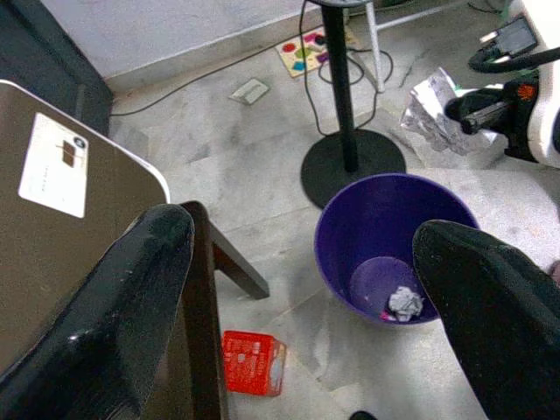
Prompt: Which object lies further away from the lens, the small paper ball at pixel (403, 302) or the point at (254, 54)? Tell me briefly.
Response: I'd go with the point at (254, 54).

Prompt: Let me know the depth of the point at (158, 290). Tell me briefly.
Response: Approximately 7.5 centimetres.

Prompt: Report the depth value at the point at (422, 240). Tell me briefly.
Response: It's about 10.1 centimetres away.

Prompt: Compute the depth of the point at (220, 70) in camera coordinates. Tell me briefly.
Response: It's 133.6 centimetres away.

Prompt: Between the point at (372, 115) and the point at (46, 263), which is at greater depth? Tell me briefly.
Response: The point at (372, 115) lies farther out.

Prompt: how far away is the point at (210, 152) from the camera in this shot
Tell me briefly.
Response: 116.2 centimetres, roughly.

